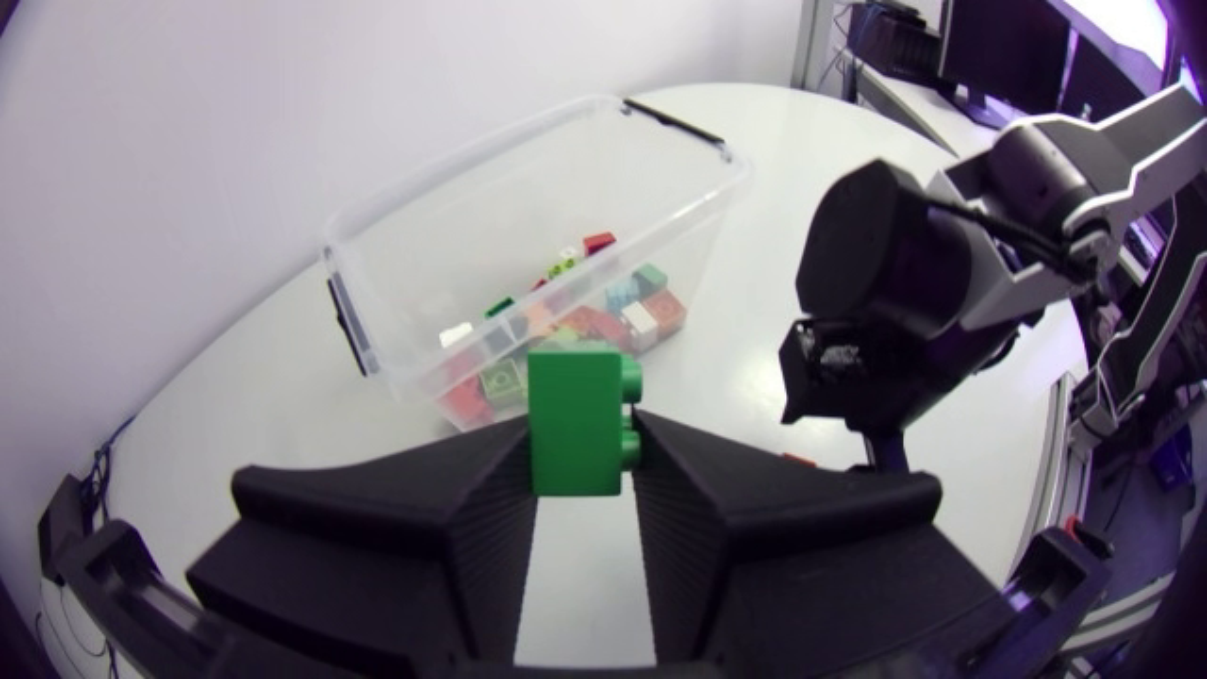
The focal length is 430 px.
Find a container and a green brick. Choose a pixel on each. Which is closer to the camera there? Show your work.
Container: pixel (446, 248), depth ≈ 35.1 cm
Green brick: pixel (585, 378), depth ≈ 9.3 cm
Depths: 9.3 < 35.1
Answer: green brick
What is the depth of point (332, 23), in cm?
36.4
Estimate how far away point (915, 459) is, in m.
0.288
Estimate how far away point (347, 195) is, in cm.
52.4
